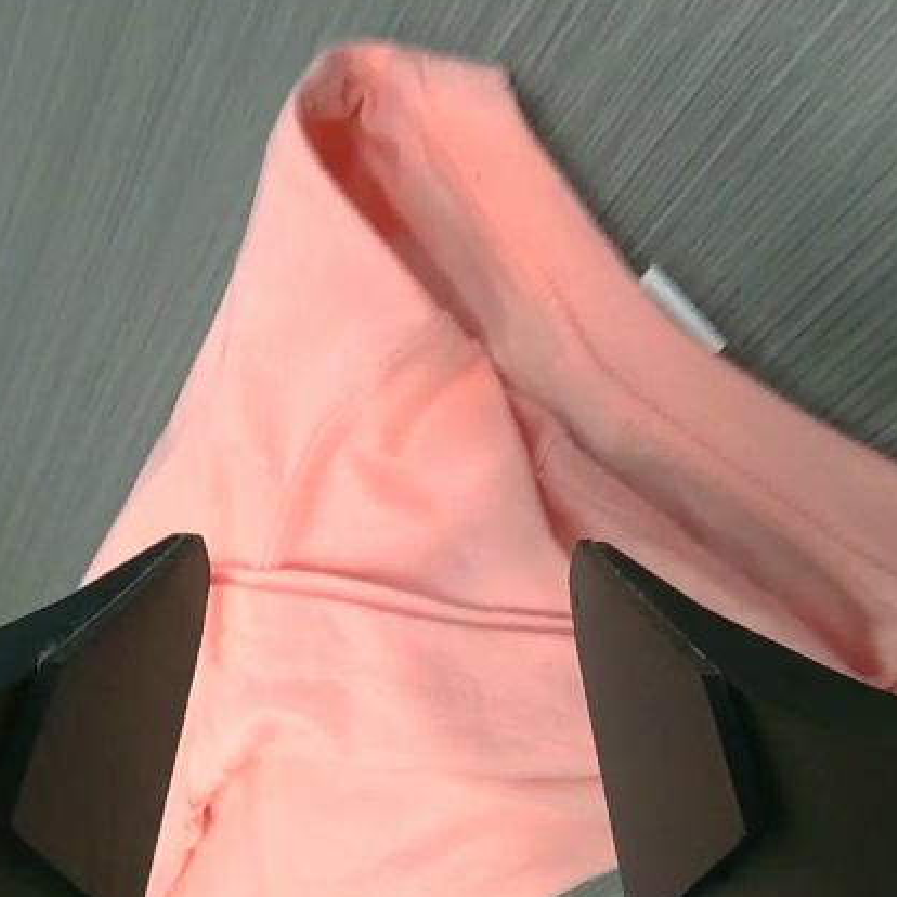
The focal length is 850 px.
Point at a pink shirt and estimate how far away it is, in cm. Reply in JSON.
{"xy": [443, 391], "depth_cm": 23.2}
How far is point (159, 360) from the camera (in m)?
0.324
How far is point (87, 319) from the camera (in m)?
0.352
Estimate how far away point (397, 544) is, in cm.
25.5
